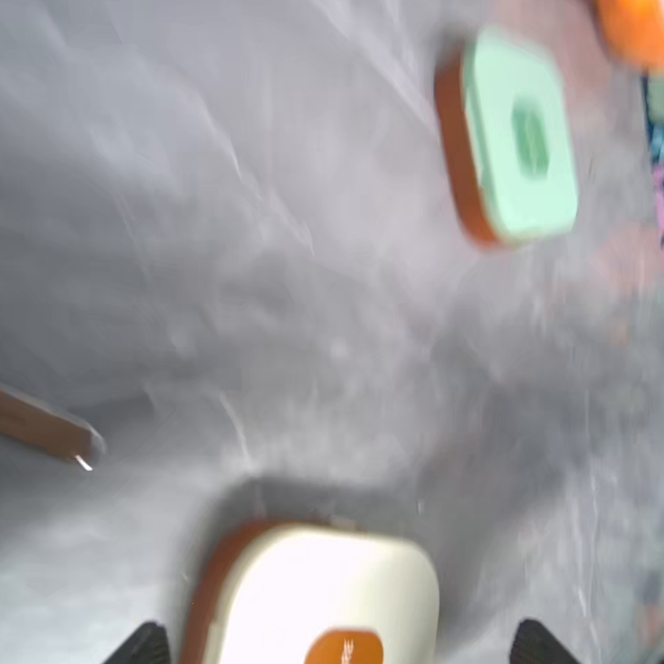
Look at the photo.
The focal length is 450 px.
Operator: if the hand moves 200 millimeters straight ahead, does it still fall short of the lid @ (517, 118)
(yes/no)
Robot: yes
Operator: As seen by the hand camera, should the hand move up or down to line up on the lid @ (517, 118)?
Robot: up
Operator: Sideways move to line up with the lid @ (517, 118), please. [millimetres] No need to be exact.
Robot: right 102
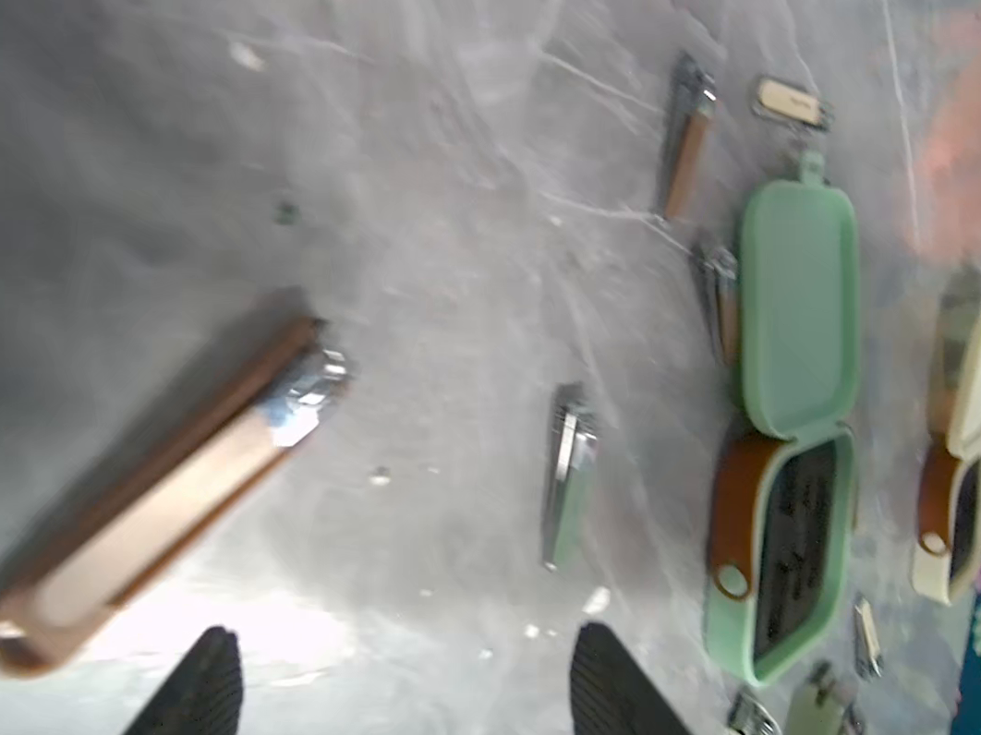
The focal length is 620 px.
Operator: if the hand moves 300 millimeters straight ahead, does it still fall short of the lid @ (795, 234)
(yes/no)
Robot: no
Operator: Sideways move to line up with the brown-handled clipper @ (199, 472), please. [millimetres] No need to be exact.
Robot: left 46
